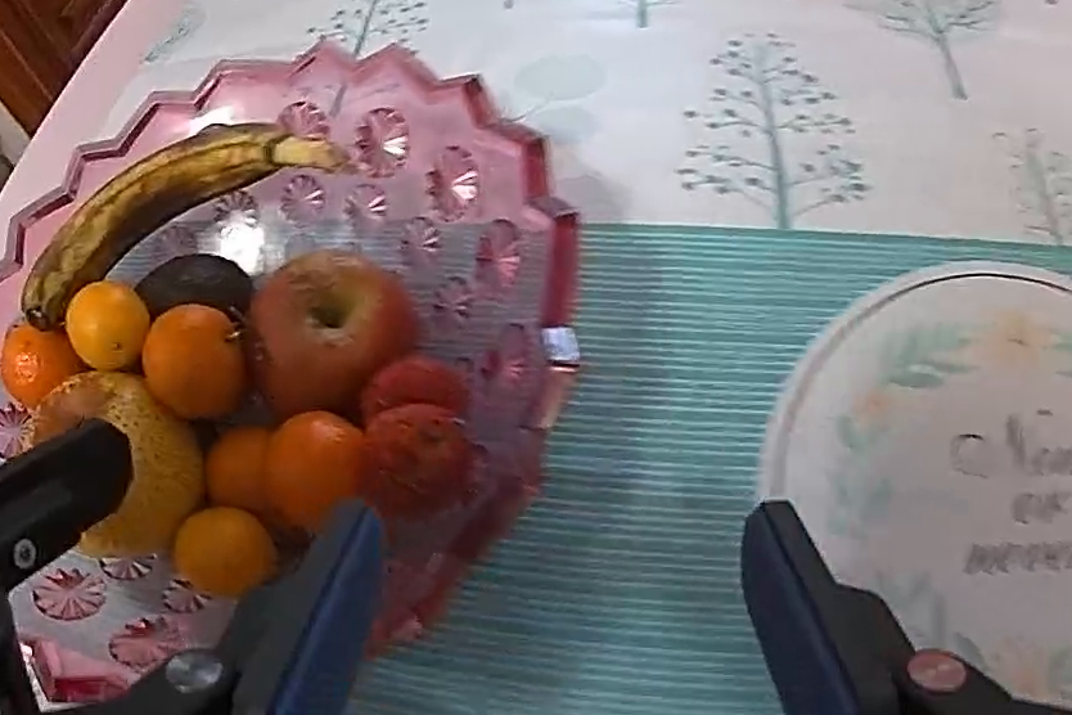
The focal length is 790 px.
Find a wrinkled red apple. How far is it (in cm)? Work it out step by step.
Position in the image: (334, 316)
Endpoints: (253, 338), (417, 324)
Span in pixels = √((417 − 253)² + (338 − 324)²) = 165 px
Physical span ≈ 5.8 cm
Depth = focal length × physical span / span in pixels = 790 × 5.8 / 165 = 27.8 cm
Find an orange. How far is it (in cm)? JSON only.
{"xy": [106, 316], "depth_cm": 24.7}
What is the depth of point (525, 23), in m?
0.42
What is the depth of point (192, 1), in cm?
49.7
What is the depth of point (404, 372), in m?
0.25
